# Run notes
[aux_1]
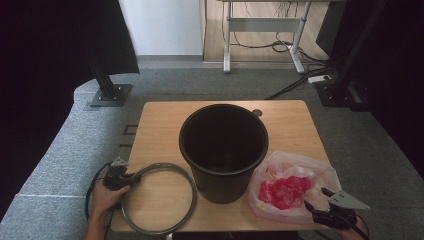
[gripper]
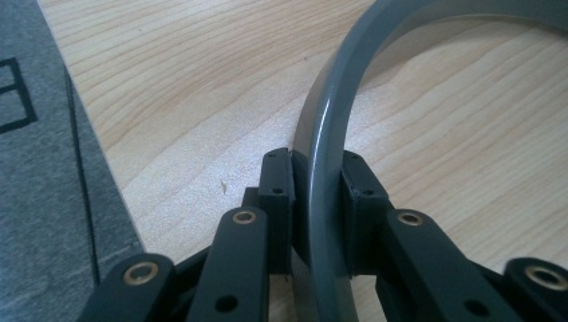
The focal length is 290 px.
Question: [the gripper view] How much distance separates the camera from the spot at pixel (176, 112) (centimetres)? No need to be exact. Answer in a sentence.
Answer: The distance from the camera to the spot at pixel (176, 112) is 12 cm.

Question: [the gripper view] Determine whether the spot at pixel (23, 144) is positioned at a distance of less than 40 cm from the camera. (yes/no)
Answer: No.

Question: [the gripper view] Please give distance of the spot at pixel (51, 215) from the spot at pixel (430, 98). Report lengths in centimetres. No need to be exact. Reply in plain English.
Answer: Straight-line distance, the spot at pixel (51, 215) to the spot at pixel (430, 98): 86 cm.

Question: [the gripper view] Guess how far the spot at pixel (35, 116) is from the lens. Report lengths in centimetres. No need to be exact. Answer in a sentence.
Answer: The spot at pixel (35, 116) sits 78 cm from the camera.

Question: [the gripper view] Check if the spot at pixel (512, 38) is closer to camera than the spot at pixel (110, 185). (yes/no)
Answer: Yes.

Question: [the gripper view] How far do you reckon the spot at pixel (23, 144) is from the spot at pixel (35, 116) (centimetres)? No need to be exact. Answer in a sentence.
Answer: The distance separating the spot at pixel (23, 144) and the spot at pixel (35, 116) is roughly 8 cm.

